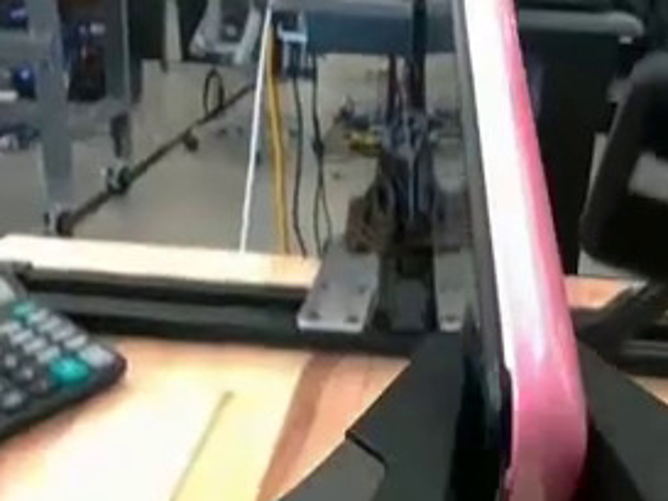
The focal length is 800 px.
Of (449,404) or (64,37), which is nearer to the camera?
(449,404)

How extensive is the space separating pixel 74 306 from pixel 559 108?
659 millimetres

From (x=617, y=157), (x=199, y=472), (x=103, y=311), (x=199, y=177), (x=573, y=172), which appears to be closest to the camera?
(x=617, y=157)

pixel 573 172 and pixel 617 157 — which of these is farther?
pixel 573 172

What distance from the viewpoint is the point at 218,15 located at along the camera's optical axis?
510.9 cm

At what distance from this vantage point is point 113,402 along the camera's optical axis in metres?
0.560

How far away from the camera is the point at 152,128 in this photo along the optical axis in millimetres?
4508

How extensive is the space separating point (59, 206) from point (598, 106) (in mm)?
2715

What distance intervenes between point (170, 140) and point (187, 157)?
20.5 centimetres

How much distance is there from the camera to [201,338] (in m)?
0.641

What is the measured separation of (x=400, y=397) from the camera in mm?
84

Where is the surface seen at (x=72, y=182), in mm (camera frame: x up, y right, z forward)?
(277, -1037, 3313)

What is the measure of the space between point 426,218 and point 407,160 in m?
0.044

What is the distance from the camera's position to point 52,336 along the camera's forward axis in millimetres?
595

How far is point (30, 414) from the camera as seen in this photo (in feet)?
1.720

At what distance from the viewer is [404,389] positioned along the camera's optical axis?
0.282ft

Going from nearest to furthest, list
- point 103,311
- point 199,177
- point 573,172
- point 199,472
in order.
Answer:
point 199,472 < point 103,311 < point 573,172 < point 199,177

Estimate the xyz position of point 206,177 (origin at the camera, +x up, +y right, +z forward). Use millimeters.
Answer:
(360, -606, 3956)

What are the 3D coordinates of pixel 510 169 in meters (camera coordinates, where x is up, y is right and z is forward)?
(0.010, 0.021, 0.094)

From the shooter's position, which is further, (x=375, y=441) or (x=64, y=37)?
(x=64, y=37)

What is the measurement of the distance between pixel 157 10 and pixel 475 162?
5397mm

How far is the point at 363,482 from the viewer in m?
0.066

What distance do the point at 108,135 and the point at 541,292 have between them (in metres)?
4.077
